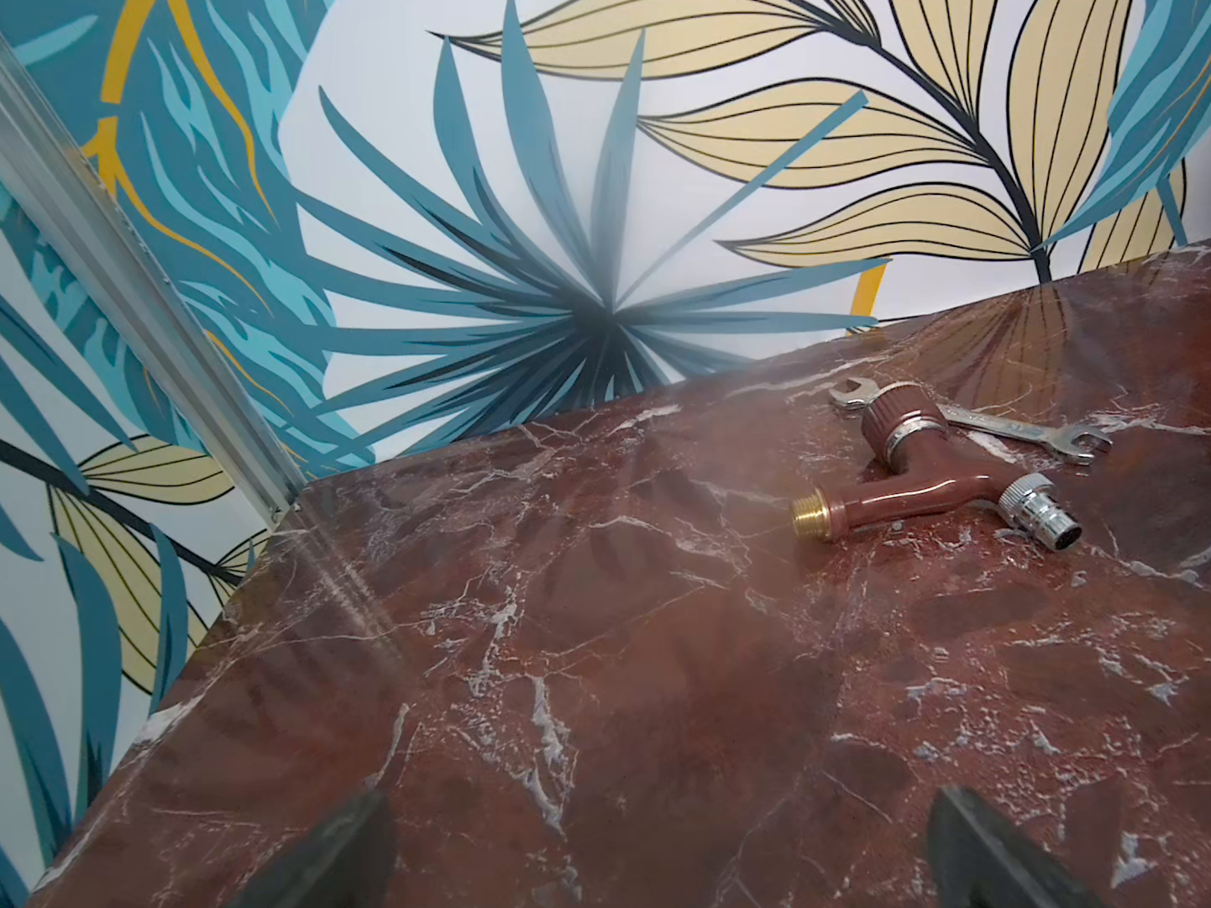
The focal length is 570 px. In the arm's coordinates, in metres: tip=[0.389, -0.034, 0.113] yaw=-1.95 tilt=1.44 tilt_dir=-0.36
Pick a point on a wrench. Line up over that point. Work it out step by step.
Wrench: pixel (1024, 433)
Where the gripper would land: below the image
Error right in the image ≈ 0.184 m
Error up in the image ≈ 0.214 m
Image right, in the arm's axes = (cos(yaw), sin(yaw)) = (cos(-1.95), sin(-1.95)) = (-0.370, -0.929)
Image up, in the arm's axes = (-sin(yaw), cos(yaw)) = (0.929, -0.370)
Move = error right × image right + error up × image up = 0.184 × (-0.370, -0.929) + 0.214 × (0.929, -0.370) = (0.131, -0.250) m
Goal = tip + move = (0.389, -0.034) + (0.131, -0.250) = (0.520, -0.284) m
Length of the move = √(0.131² + (-0.250)²) = 0.282 m
Lined up before the move (within 0.02 m)? 0.282 ≥ 0.02, so no
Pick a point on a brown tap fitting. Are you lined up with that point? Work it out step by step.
Brown tap fitting: pixel (946, 478)
Where the gripper would land: below the image
Error right in the image ≈ 0.125 m
Error up in the image ≈ 0.172 m
Image right, in the arm's axes = (cos(yaw), sin(yaw)) = (cos(-1.95), sin(-1.95)) = (-0.370, -0.929)
Image up, in the arm's axes = (-sin(yaw), cos(yaw)) = (0.929, -0.370)
Move = error right × image right + error up × image up = 0.125 × (-0.370, -0.929) + 0.172 × (0.929, -0.370) = (0.114, -0.180) m
Goal = tip + move = (0.389, -0.034) + (0.114, -0.180) = (0.503, -0.214) m
Length of the move = √(0.114² + (-0.180)²) = 0.213 m
Lined up (within 0.02 m)? 0.213 ≥ 0.02, so no
